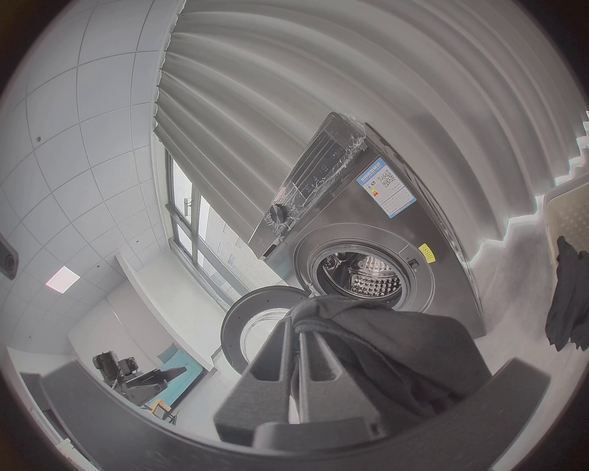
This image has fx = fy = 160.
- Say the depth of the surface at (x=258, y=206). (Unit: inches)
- 41.9in
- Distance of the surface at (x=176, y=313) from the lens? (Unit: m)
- 2.830m
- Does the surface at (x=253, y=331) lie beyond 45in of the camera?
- No
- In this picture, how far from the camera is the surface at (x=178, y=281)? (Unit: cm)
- 321.9cm
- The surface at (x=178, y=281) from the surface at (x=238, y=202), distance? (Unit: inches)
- 134.6in
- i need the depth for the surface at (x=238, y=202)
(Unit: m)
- 1.174m
